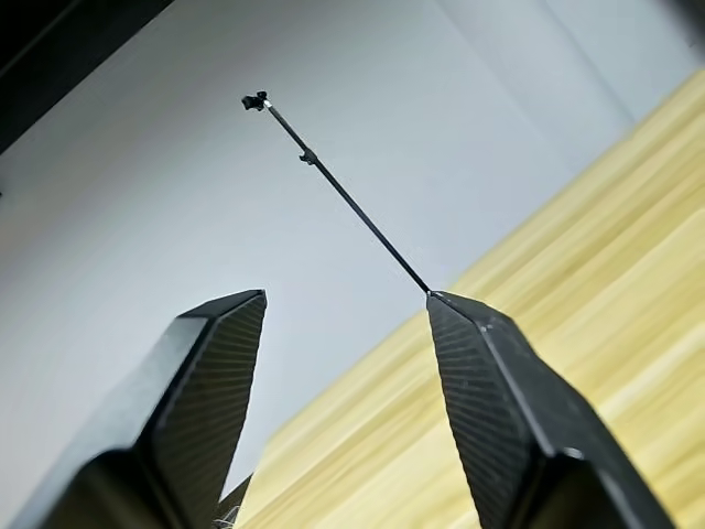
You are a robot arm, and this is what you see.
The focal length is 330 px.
viewer distance to the spot at pixel (598, 267)	47 cm
camera depth of the spot at pixel (367, 474)	47 cm
distance camera to the spot at pixel (384, 494)	41 cm
larger camera distance the spot at pixel (338, 33) or the spot at pixel (607, 336)	the spot at pixel (338, 33)
camera-nearest of the spot at pixel (641, 347) and the spot at pixel (421, 379)	the spot at pixel (641, 347)
